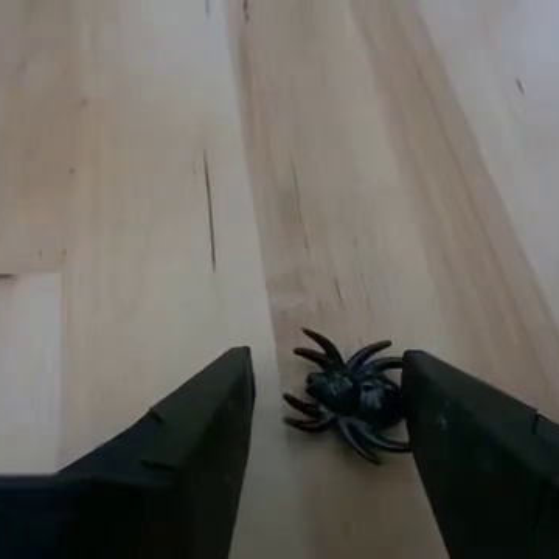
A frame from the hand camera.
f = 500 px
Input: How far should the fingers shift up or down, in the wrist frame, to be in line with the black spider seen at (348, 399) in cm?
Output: down: 0.5
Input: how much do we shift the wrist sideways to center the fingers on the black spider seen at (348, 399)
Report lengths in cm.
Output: right: 0.4
